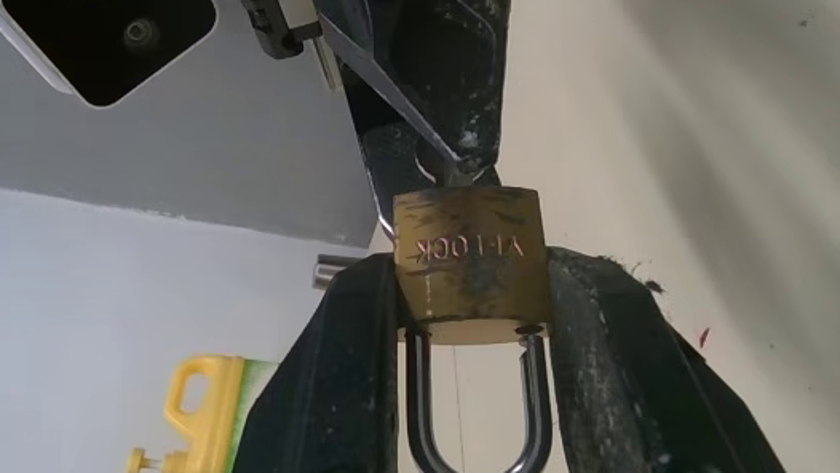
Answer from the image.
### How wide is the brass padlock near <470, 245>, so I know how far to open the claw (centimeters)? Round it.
2 cm.

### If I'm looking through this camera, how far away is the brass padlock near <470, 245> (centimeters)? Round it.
9 cm.

